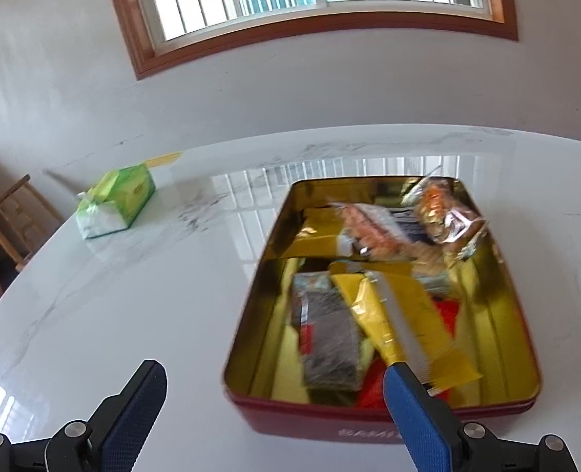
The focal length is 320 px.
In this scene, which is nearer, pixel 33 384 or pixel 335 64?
pixel 33 384

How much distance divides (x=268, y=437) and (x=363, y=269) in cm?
13.3

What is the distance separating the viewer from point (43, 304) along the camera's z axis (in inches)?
12.40

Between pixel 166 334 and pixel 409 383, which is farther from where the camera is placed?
pixel 166 334

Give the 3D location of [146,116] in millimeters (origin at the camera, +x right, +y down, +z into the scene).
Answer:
(-584, -519, 1152)

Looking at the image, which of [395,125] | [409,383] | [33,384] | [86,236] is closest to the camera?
[409,383]

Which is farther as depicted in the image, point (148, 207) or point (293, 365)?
point (148, 207)

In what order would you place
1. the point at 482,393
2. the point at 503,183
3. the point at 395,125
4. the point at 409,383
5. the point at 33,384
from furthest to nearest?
the point at 395,125 → the point at 503,183 → the point at 33,384 → the point at 482,393 → the point at 409,383

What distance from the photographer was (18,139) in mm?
1180

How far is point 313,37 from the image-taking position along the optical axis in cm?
95.4

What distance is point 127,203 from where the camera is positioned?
42.5 centimetres

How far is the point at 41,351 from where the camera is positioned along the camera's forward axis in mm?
245

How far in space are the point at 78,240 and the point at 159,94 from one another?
2.937 ft

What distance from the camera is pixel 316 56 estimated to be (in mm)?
997

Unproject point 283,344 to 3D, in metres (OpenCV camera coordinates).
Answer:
(-0.005, 0.077, 0.217)

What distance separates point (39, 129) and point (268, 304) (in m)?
1.676

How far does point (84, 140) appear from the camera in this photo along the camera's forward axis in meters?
1.209

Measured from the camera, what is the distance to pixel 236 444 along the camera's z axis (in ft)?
0.526

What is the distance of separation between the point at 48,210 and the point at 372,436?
5.752 feet

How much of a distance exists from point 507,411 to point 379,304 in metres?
0.092

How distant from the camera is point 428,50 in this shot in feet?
3.036

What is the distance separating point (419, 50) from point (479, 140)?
0.673 meters

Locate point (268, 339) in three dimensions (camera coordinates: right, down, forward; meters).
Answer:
(-0.015, 0.074, 0.219)
